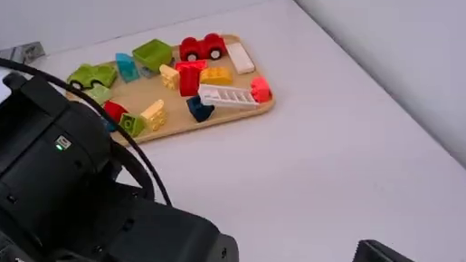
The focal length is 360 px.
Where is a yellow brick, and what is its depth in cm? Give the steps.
Location: (213, 75)
Endpoints: (200, 76), (232, 76)
Size in pixels = 232 - 200 = 32 px
Physical size: about 5.9 cm
Depth = focal length * physical size / size in pixels = 360 * 5.9 / 32 = 66.4 cm
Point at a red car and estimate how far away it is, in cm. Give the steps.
Location: (194, 50)
Endpoints: (179, 48), (224, 46)
Size in pixels = sqrt((224 - 179)^2 + (48 - 46)^2) = 45 px
Physical size: about 9.3 cm
Depth = focal length * physical size / size in pixels = 360 * 9.3 / 45 = 74.4 cm
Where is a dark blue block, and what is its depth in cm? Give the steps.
Location: (201, 111)
Endpoints: (193, 97), (207, 117)
Size in pixels = sqrt((207 - 193)^2 + (117 - 97)^2) = 24 px
Physical size: about 4.1 cm
Depth = focal length * physical size / size in pixels = 360 * 4.1 / 24 = 61.5 cm
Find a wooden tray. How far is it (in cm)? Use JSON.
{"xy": [137, 95], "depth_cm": 68.8}
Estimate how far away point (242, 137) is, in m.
0.57
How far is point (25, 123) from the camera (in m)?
0.18
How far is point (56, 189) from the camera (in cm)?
17.7
